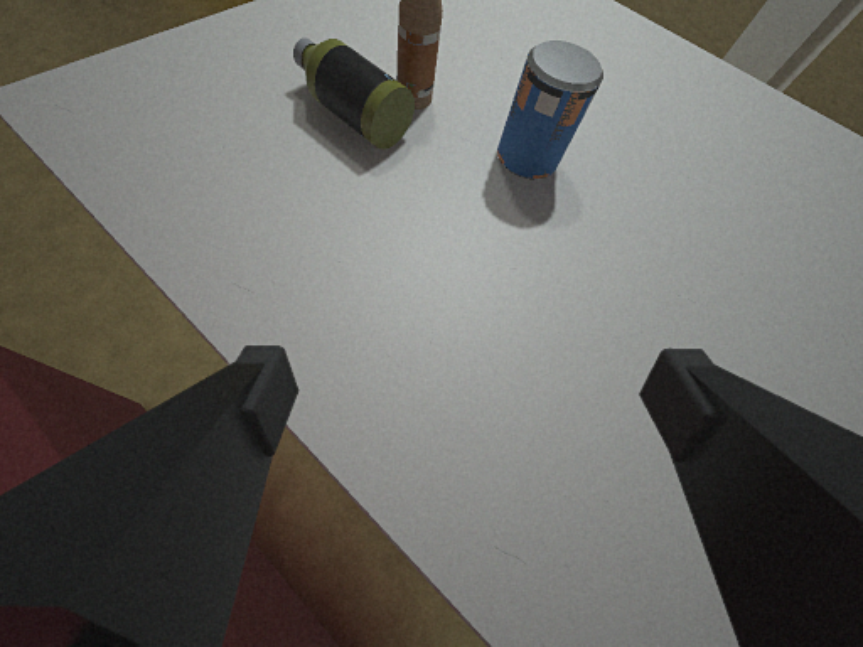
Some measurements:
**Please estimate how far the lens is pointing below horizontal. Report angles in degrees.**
63

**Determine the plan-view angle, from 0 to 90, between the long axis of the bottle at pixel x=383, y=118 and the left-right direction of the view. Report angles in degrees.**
43

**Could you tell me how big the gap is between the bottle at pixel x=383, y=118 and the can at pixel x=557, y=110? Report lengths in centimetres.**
10.2

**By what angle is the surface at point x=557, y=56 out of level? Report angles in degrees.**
0

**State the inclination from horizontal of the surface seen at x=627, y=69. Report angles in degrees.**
0

